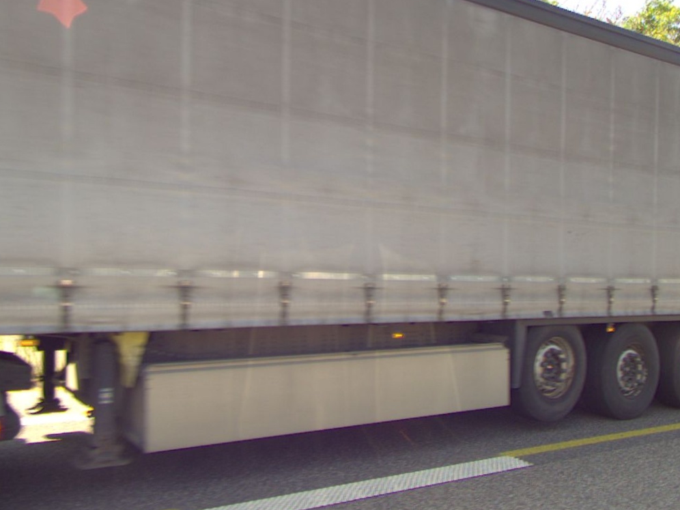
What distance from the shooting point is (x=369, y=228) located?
538cm

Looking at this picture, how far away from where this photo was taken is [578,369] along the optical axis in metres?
7.02

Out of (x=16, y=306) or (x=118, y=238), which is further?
(x=118, y=238)

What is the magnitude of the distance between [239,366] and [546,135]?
3.75 m

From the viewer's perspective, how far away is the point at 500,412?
7392 millimetres

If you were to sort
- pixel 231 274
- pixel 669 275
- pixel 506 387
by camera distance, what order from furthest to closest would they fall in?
pixel 669 275
pixel 506 387
pixel 231 274

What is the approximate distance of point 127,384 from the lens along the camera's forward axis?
4.54 metres

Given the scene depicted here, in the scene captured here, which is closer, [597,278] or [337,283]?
[337,283]

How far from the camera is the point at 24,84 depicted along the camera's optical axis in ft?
12.7

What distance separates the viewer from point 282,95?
192 inches

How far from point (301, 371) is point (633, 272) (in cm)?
421

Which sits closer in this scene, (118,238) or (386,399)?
(118,238)

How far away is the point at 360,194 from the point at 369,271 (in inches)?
23.1

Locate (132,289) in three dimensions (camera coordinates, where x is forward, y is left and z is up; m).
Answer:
(4.25, 1.35, -0.22)

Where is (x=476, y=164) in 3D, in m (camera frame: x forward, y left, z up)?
(6.12, -1.20, 0.77)

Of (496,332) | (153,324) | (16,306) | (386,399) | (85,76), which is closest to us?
(16,306)

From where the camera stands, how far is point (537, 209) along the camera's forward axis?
6579mm

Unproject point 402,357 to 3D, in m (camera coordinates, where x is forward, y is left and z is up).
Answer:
(5.70, -0.52, -0.83)

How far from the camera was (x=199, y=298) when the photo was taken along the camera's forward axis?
449cm

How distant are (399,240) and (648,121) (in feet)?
12.3

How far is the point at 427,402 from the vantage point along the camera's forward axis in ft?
19.2

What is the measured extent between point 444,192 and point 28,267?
347 centimetres

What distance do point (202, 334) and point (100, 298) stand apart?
0.84 meters
